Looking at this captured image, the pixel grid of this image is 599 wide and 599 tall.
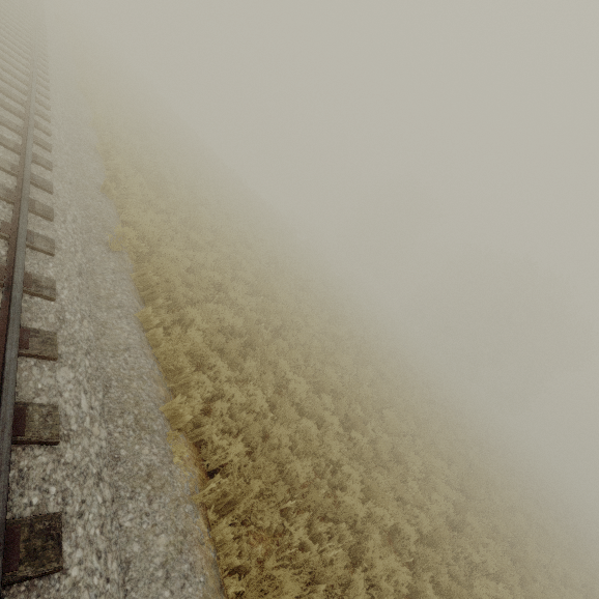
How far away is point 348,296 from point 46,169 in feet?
72.2

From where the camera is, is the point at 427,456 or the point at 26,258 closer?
the point at 26,258

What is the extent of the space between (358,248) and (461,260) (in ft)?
57.6

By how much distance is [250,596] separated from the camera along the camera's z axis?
3.74m

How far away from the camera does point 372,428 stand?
34.6ft

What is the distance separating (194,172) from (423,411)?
1866 centimetres

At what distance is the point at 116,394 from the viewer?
4295mm

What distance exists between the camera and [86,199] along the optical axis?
7.75m

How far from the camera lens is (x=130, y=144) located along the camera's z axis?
576 inches

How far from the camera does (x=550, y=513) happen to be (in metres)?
20.6

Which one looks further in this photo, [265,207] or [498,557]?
[265,207]

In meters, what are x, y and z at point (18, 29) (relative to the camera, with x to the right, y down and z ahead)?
(-11.85, -11.37, 14.48)

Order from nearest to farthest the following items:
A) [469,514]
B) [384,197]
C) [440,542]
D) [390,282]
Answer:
[440,542]
[469,514]
[384,197]
[390,282]

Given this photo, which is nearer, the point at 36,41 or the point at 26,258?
the point at 26,258

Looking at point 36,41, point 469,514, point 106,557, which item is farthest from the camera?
point 36,41

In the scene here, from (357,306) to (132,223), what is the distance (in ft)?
72.4

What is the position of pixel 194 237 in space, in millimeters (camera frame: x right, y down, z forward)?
(-3495, -2046, 11166)

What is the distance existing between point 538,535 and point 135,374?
19451 mm

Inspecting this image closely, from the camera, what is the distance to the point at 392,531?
23.7ft
